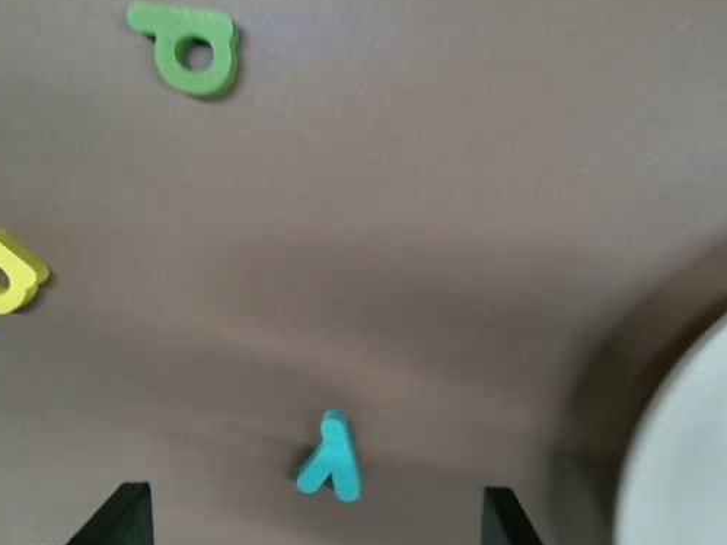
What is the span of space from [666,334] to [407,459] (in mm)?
103

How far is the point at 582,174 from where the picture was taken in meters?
0.19

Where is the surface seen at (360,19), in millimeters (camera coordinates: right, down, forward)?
(-1, -78, 178)

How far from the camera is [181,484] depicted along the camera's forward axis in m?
0.22

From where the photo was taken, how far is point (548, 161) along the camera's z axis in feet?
0.61

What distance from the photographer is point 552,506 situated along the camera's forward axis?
0.21 meters

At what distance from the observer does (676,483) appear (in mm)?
201

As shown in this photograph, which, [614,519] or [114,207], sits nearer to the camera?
[114,207]

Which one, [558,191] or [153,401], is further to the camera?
[153,401]

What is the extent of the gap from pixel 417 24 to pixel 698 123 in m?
0.10

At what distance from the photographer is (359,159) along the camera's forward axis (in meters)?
0.19

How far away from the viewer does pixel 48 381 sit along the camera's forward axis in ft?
0.68

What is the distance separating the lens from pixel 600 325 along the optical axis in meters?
0.20

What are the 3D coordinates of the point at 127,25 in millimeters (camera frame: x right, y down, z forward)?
(-75, -78, 179)

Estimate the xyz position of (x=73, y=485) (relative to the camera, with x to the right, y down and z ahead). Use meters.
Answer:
(-0.114, 0.084, 0.217)

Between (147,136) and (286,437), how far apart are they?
0.12 m

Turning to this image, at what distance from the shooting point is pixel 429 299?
0.20 metres

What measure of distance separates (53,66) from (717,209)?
22.2 cm

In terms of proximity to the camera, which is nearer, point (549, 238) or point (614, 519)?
point (549, 238)

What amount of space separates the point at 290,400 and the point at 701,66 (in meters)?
0.18

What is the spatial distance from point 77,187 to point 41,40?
0.154ft
